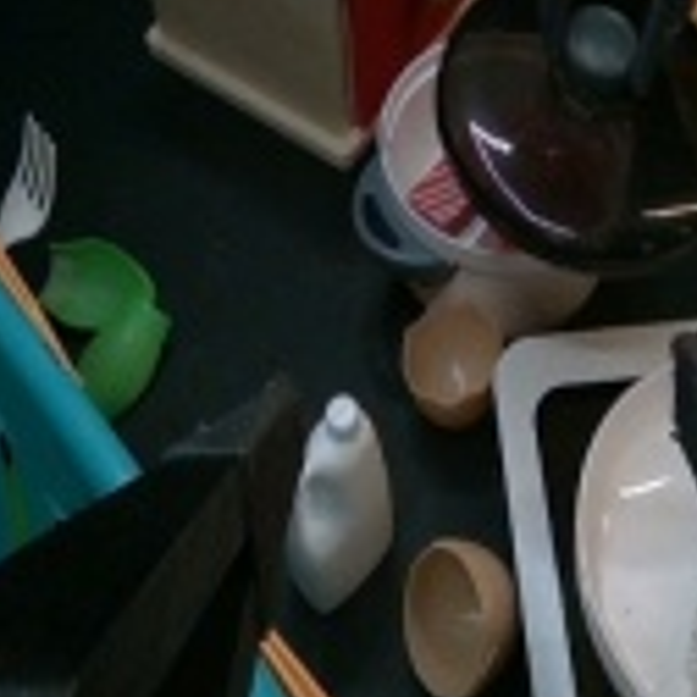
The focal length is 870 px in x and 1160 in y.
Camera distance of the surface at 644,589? 12.8 in
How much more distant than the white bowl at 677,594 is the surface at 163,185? 7.5 in
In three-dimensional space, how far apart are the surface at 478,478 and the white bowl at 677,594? 4.1 in
